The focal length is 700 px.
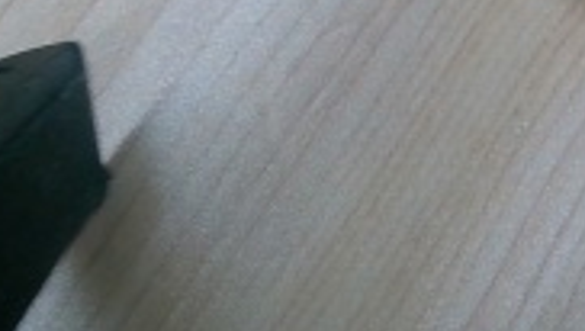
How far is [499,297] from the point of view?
91 millimetres

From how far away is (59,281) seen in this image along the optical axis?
9.8 cm

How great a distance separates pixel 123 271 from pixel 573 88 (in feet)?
0.223

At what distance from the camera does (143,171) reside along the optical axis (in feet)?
0.331

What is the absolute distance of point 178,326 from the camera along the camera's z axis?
95 mm

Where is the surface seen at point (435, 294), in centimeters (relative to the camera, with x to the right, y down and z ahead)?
(1.9, 1.7, 9.2)

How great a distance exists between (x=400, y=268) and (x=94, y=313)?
0.132 ft

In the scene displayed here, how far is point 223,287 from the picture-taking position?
9.5 centimetres

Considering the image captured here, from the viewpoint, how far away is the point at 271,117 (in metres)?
0.101

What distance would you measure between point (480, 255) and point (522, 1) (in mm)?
40

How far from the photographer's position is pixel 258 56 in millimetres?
104

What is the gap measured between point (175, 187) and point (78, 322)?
0.068ft

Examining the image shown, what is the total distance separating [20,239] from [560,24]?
78mm

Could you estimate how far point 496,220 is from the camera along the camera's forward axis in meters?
0.094

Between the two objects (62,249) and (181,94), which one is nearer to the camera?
(62,249)

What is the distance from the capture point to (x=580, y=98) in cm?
9.7

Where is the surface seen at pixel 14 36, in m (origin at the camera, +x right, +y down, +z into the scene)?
(-0.042, -0.020, 0.109)

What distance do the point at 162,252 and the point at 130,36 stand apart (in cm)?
3.3

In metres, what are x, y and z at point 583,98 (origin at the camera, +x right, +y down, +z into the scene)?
(0.042, -0.010, 0.097)
